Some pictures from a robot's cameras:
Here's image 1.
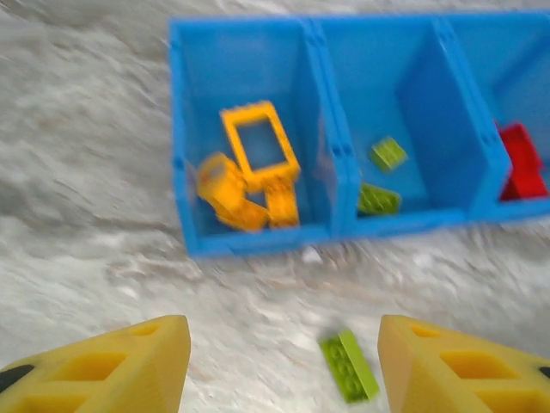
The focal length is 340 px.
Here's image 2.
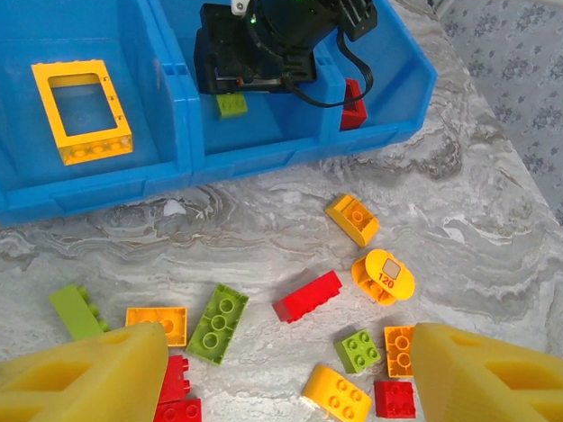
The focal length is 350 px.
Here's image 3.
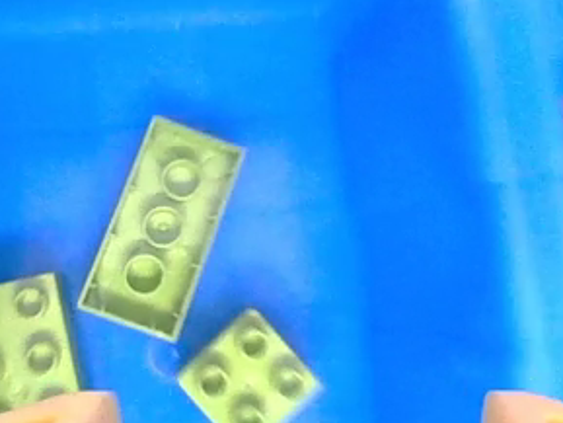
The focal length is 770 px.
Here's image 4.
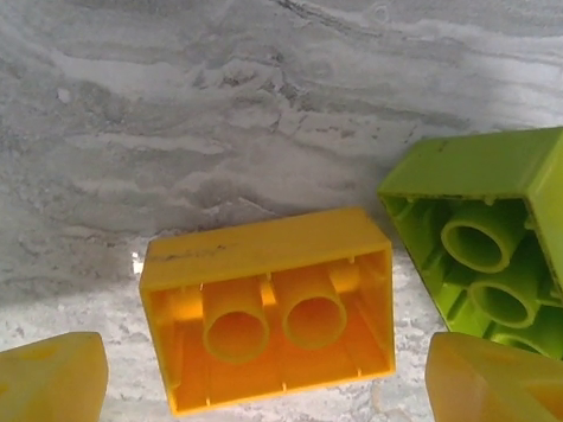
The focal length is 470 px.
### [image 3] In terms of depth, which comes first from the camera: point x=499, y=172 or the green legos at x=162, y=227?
point x=499, y=172

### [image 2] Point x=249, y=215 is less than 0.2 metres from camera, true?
no

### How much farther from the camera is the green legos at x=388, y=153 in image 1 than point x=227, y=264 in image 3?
0.16 metres

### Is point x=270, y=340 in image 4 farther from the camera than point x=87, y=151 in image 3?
no

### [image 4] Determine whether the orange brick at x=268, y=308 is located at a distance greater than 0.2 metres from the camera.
no

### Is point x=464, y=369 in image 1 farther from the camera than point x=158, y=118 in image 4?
no

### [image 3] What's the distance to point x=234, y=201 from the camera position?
approximately 0.26 metres

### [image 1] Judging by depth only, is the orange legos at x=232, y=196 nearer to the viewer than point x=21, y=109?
yes

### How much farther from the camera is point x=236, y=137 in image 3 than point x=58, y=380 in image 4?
0.18 metres

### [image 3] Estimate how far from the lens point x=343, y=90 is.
approximately 0.25 metres

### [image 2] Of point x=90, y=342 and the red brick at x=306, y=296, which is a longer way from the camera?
the red brick at x=306, y=296

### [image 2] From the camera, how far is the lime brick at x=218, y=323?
approximately 0.31 metres

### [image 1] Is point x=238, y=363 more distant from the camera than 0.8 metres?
no

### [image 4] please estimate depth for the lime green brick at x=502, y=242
approximately 0.09 metres

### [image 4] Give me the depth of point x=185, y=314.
approximately 0.10 metres

